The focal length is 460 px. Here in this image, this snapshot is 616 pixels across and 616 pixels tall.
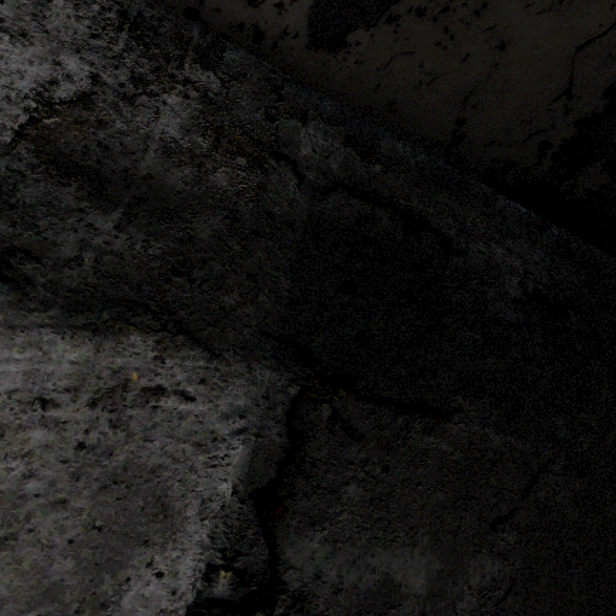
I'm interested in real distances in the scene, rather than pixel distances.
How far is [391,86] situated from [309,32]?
0.55 meters

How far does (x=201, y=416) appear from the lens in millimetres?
1887

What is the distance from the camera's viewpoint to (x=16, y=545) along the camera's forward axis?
4.83 ft

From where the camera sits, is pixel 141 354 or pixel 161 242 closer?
pixel 141 354

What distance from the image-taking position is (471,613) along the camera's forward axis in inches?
80.2

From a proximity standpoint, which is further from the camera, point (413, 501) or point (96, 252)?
point (413, 501)

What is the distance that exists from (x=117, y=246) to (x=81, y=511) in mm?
1086

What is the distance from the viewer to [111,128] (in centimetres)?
223

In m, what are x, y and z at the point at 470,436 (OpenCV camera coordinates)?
(0.89, 0.71, 2.43)

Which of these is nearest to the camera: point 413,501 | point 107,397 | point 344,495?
point 107,397

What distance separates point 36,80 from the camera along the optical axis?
2170mm

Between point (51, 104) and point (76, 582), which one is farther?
point (51, 104)

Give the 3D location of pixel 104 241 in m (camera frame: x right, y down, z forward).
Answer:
(-0.88, -0.27, 2.01)

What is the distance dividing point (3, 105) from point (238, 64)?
124cm

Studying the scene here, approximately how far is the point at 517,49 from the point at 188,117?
1733 mm

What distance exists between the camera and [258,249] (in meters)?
2.32

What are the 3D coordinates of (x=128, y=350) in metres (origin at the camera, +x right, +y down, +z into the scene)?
(-0.74, 0.19, 1.87)

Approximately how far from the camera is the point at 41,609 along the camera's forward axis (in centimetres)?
143

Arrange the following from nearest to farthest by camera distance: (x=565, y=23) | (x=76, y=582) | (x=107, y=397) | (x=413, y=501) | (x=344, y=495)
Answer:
1. (x=76, y=582)
2. (x=107, y=397)
3. (x=344, y=495)
4. (x=413, y=501)
5. (x=565, y=23)

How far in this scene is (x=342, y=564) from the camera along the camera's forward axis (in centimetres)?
188

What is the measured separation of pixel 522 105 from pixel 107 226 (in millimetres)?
2374

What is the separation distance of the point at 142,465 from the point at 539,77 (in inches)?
110

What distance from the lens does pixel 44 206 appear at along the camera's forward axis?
1963 mm
